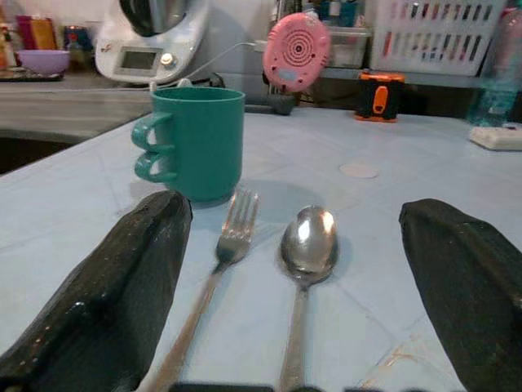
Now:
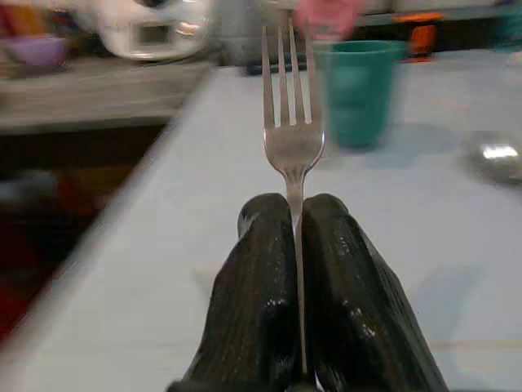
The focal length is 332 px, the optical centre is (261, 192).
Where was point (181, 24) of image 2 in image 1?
[166, 53]
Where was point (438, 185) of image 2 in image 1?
[205, 260]
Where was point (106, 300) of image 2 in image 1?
out of view
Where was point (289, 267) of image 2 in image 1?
on the gripper
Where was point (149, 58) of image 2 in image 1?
[130, 81]
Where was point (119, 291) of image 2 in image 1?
out of view
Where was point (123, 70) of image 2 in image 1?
[97, 88]
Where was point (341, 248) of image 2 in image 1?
on the gripper
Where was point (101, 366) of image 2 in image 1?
out of view
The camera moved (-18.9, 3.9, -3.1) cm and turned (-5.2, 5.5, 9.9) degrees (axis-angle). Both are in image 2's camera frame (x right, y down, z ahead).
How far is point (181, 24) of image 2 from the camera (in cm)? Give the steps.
Same point in image 1: (166, 53)
Lens distortion: small
Corrected for the turn = (166, 53) rotated by (5.2, -5.5, -9.9) degrees = (98, 33)
Shift in x = 98 - 181 = -83 px
Pixels from centre = 98 - 261 = -163 px
Depth = (focal length × move right - pixels from centre × move ahead) / shift = (332 × (-18.9) - (-163) × (-3.1)) / (-83) = (-6274.8 - 505.3) / (-83) = -6780.1 / (-83) = 81.7 cm
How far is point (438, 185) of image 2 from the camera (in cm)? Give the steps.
Same point in image 1: (205, 260)
Lens distortion: small
Corrected for the turn = (205, 260) rotated by (5.2, -5.5, -9.9) degrees = (183, 242)
Shift in x = 183 - 438 = -255 px
Pixels from centre = 183 - 261 = -78 px
Depth = (focal length × move right - pixels from centre × move ahead) / shift = (332 × (-18.9) - (-78) × (-3.1)) / (-255) = (-6274.8 - 241.8) / (-255) = -6516.6 / (-255) = 25.6 cm
